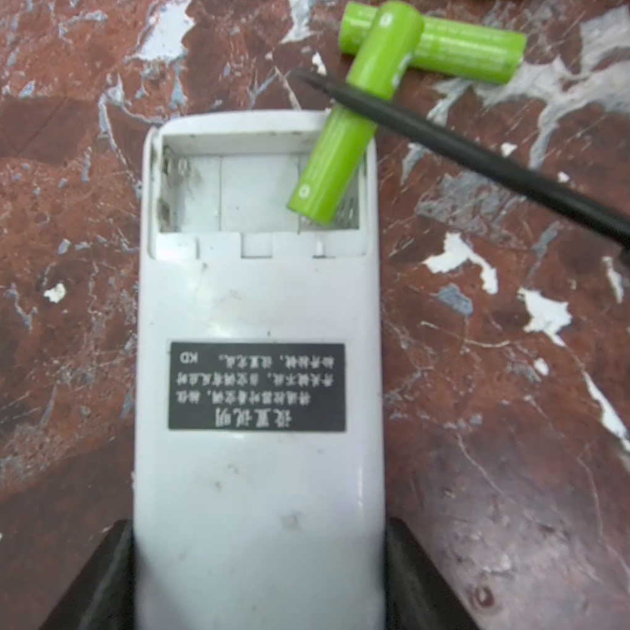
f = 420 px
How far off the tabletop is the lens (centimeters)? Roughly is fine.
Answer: 11
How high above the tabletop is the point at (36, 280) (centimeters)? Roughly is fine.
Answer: 0
